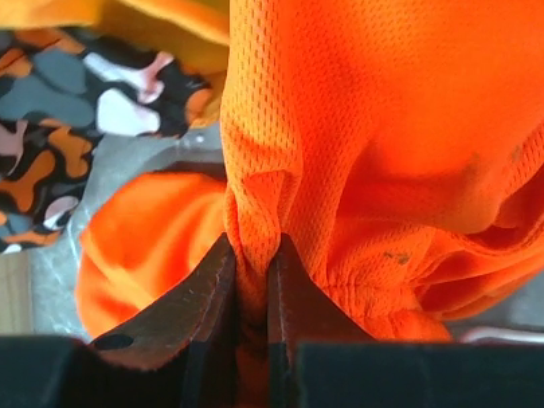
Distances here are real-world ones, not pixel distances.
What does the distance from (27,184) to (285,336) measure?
316 millimetres

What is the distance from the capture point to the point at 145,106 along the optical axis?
0.774 ft

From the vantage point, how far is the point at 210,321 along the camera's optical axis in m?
0.09

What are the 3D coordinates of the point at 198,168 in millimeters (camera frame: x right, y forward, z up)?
(-47, 337, 23)

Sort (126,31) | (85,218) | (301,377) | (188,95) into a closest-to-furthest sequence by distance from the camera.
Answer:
(301,377) → (126,31) → (188,95) → (85,218)

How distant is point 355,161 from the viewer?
154 mm

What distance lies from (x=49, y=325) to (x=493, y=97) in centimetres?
49.5

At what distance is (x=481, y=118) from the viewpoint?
0.483ft

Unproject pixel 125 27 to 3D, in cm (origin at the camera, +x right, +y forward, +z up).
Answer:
(-5.8, 20.7, 7.0)

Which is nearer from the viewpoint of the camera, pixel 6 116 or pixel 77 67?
pixel 77 67

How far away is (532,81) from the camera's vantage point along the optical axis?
0.14 meters

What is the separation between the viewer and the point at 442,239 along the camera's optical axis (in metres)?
0.18

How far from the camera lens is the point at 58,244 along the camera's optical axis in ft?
1.49

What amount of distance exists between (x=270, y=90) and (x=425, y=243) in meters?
0.09

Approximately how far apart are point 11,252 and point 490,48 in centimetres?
43.6

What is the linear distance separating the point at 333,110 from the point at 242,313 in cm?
6.1

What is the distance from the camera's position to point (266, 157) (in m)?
0.12

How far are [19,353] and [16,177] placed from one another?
13.35 inches

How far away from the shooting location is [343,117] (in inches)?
5.58

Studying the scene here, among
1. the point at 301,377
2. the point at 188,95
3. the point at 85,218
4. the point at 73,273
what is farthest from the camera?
the point at 73,273

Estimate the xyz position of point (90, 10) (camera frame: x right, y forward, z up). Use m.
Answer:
(-0.066, 0.188, 0.070)

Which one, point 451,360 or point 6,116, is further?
point 6,116

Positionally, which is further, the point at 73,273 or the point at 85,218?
the point at 73,273
